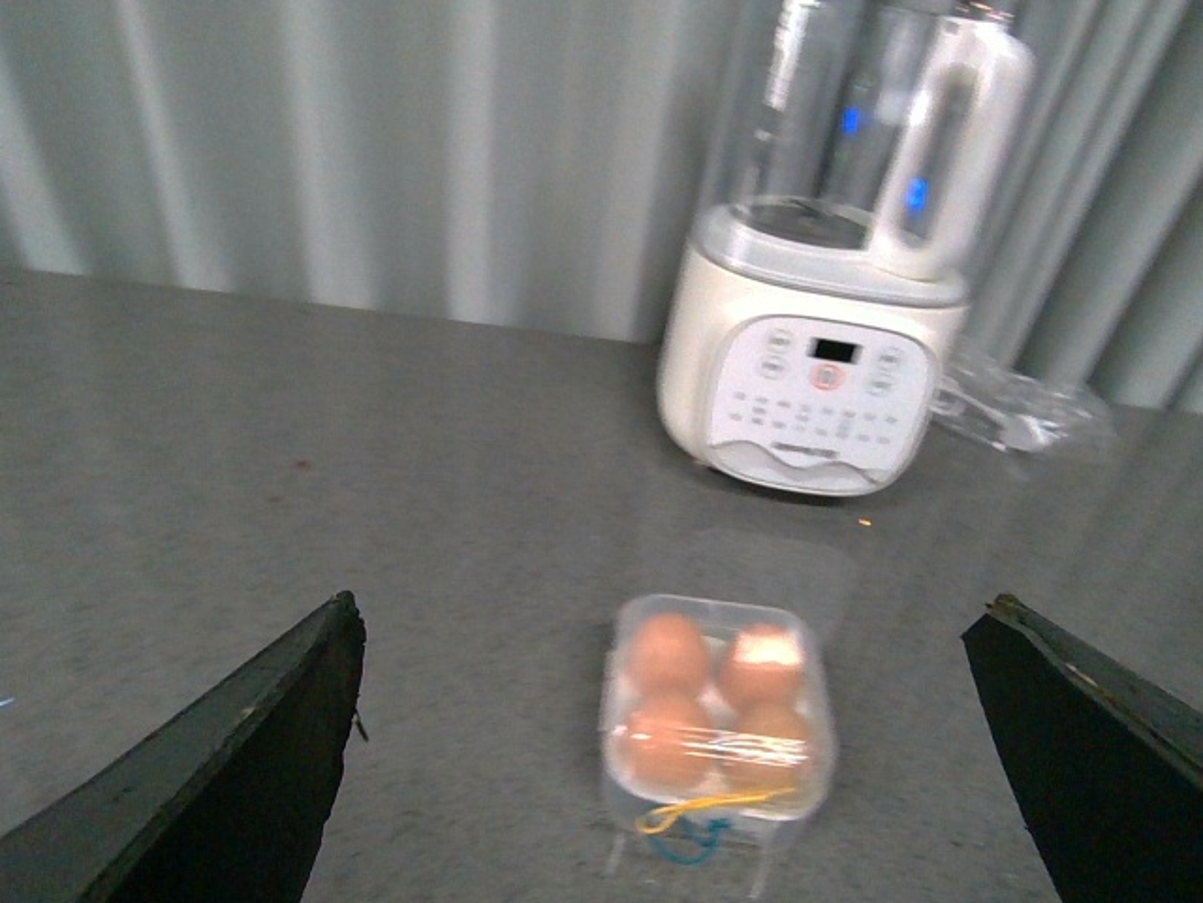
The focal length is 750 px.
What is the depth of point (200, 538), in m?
0.457
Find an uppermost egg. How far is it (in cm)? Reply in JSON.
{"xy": [666, 649], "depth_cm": 34.8}
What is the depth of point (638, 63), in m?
0.644
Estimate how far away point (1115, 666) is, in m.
0.082
